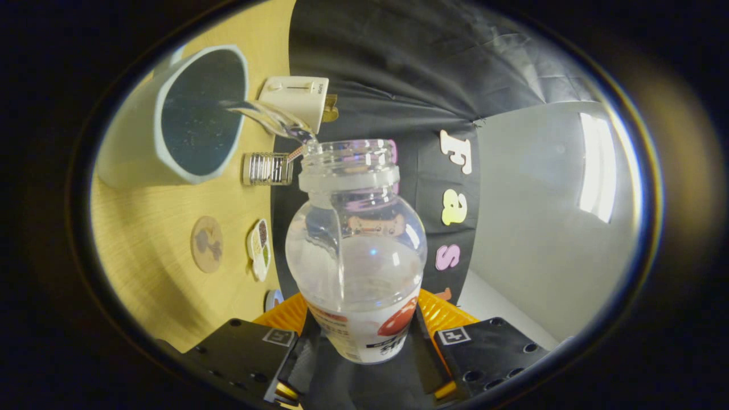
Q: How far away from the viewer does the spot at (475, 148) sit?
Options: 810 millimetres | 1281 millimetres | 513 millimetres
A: 1281 millimetres
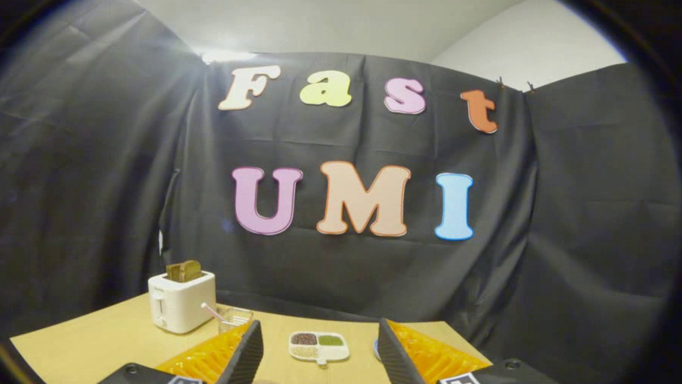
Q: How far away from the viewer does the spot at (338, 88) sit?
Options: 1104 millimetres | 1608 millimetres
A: 1104 millimetres
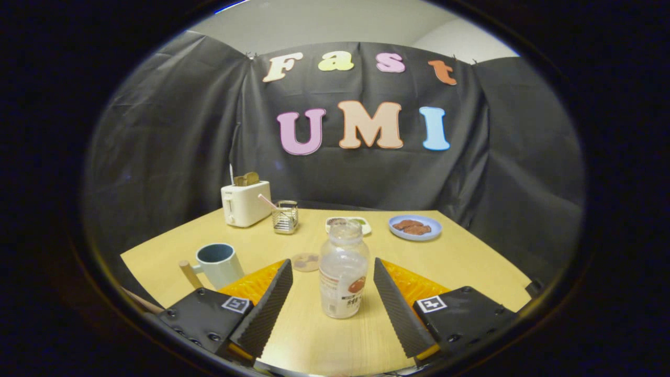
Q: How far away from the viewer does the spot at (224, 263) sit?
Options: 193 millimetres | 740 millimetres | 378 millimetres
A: 193 millimetres
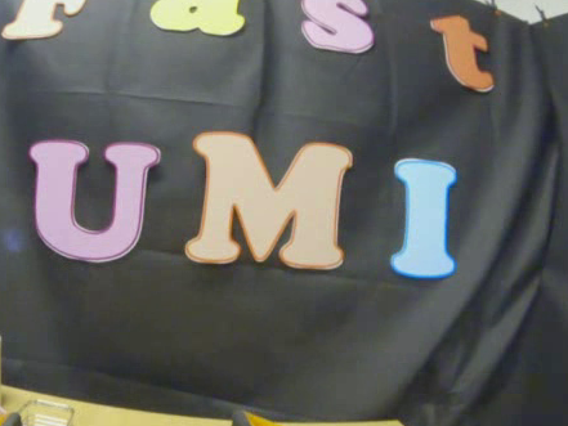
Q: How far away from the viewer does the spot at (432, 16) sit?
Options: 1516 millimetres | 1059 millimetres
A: 1059 millimetres
